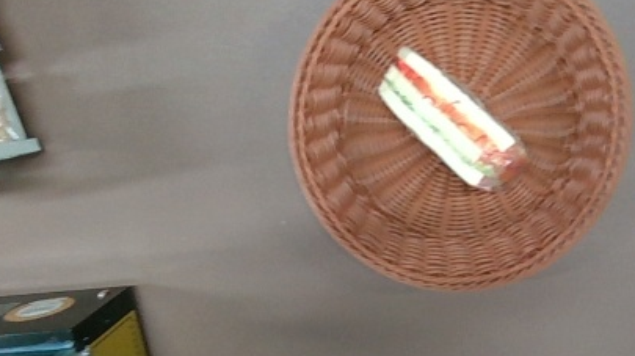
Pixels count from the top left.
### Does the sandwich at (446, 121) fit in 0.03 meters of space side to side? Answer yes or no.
No

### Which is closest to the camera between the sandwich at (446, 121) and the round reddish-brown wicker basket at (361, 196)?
sandwich

